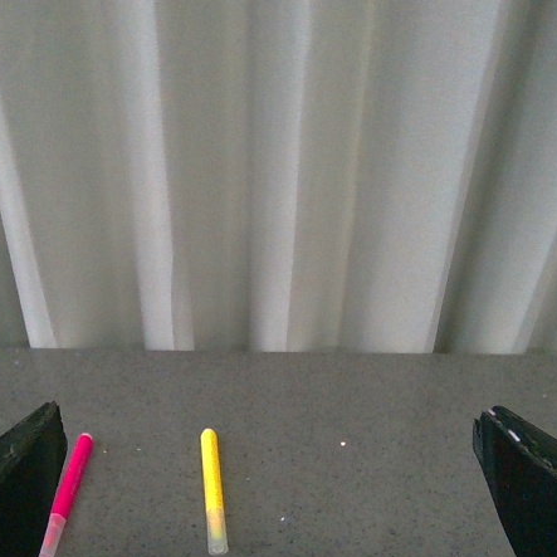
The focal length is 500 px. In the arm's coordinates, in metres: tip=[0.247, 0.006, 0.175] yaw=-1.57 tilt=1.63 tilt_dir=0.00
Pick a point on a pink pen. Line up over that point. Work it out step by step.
Pink pen: at (67, 494)
Spot straight below the gripper: below the picture
Offset right in the picture ≈ -0.151 m
Offset up in the picture ≈ 0.235 m
Picture right, in the arm's axes = (cos(yaw), sin(yaw)) = (cos(-1.57), sin(-1.57)) = (0.001, -1.000)
Picture up, in the arm's axes = (-sin(yaw), cos(yaw)) = (1.000, 0.001)
Move = offset right × picture right + offset up × picture up = -0.151 × (0.001, -1.000) + 0.235 × (1.000, 0.001) = (0.235, 0.151) m
Goal = tip + move = (0.247, 0.006) + (0.235, 0.151) = (0.482, 0.157) m
Length of the move = √(0.235² + 0.151²) = 0.279 m
Lined up already (within 0.02 m)? 0.279 ≥ 0.02, so no
